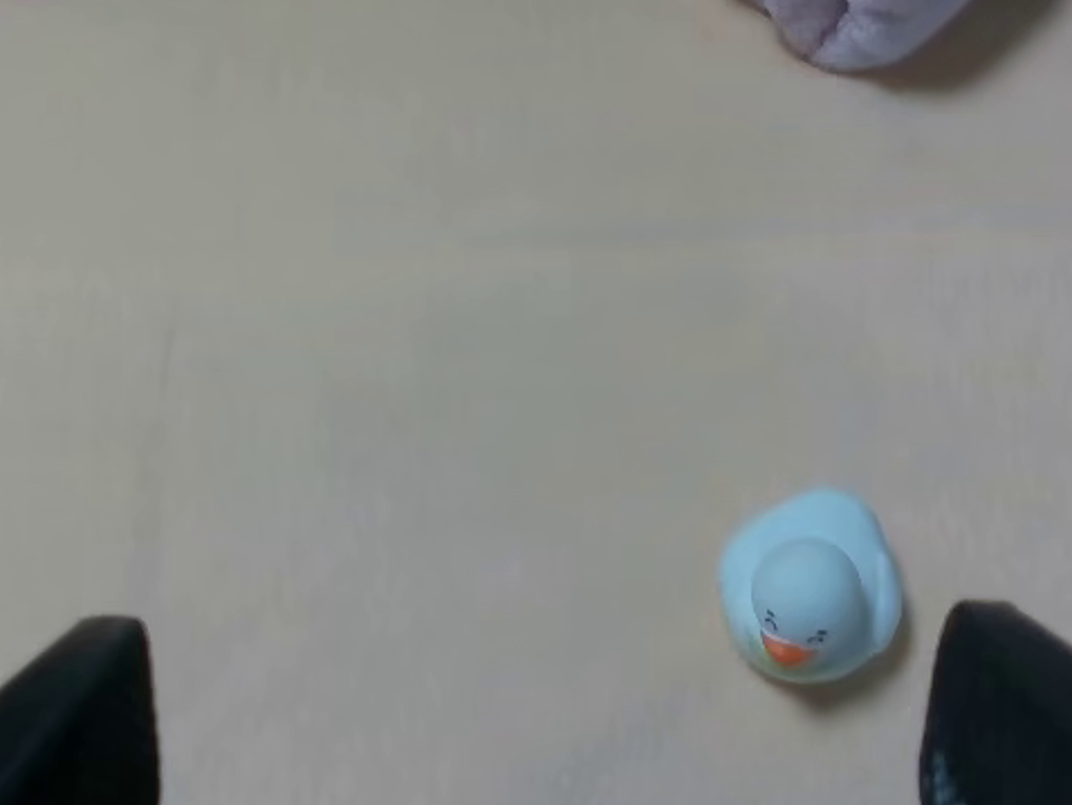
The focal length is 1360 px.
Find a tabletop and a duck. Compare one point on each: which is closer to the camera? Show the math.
Tabletop: at (319, 276), depth ~ 43.5 cm
Duck: at (810, 586), depth ~ 33.4 cm
Depths: 33.4 < 43.5
Answer: duck
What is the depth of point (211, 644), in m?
0.374
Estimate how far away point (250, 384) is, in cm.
41.5
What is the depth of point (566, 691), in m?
0.362
